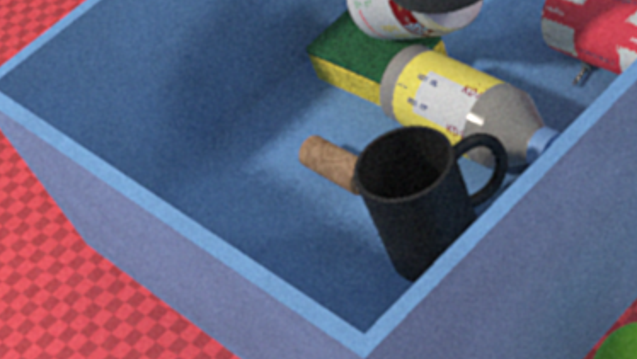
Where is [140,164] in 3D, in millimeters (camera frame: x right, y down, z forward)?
(-138, -11, 970)

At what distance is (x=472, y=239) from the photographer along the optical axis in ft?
2.06

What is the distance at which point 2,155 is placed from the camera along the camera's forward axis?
1.09m

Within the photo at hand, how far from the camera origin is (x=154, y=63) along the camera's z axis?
0.94 meters

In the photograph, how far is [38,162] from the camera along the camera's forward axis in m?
0.87

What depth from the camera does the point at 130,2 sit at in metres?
0.91

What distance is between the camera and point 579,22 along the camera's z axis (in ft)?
2.90

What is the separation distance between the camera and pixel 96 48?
90.4 centimetres

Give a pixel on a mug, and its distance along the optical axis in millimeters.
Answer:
(428, 211), 781 millimeters

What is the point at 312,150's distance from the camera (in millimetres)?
927

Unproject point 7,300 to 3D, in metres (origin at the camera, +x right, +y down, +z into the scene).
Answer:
(-0.239, 0.095, 0.965)
